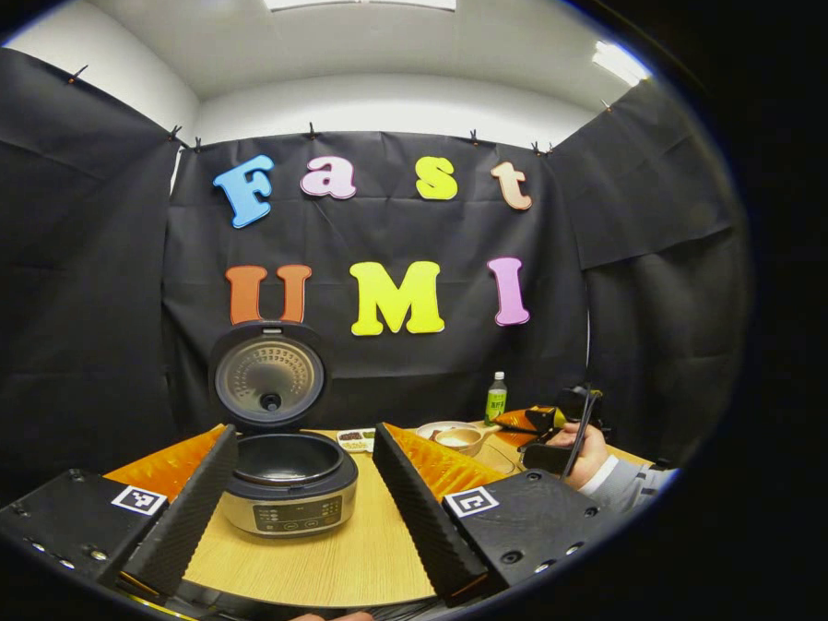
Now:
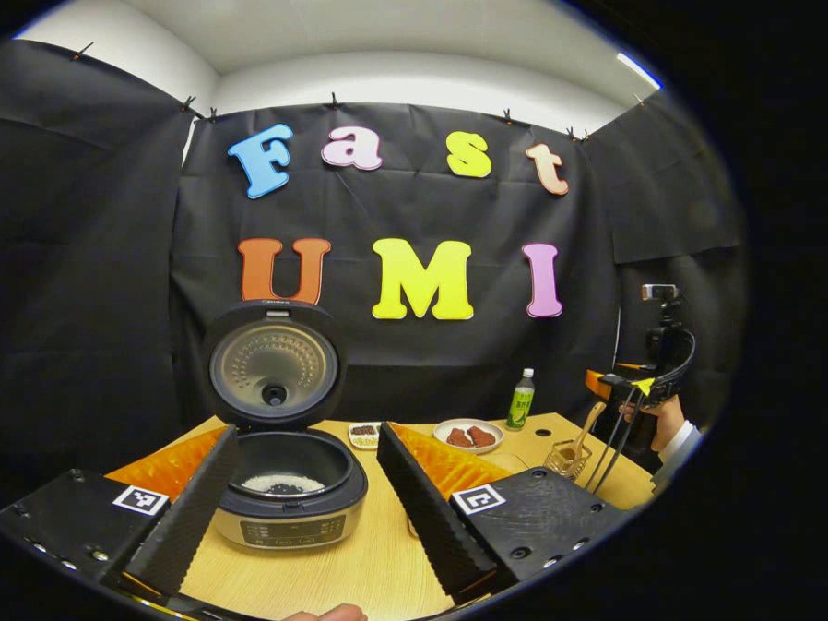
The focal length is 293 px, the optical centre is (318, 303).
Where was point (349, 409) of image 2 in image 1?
[334, 417]
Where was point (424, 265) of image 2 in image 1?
[397, 284]
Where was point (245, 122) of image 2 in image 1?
[229, 152]
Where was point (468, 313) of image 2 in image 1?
[440, 326]
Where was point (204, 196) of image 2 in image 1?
[192, 225]
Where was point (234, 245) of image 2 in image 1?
[222, 273]
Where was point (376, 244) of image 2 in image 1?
[353, 268]
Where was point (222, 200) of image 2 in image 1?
[209, 230]
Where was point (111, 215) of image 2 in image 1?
[106, 243]
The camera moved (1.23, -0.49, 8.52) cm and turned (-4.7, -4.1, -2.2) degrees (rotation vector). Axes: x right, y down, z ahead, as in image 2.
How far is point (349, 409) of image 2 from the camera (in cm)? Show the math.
In image 1: (334, 417)
Lens distortion: too large to triangulate
Depth ≈ 91.1 cm
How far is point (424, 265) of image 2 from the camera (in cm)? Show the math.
In image 1: (397, 284)
Lens distortion: small
With the camera's turn undone = (397, 284) rotated by (4.7, 4.1, 2.2) degrees = (422, 263)
Disparity in x = 422 - 424 = -2 px, too small to triangulate
Depth ≈ 91.4 cm
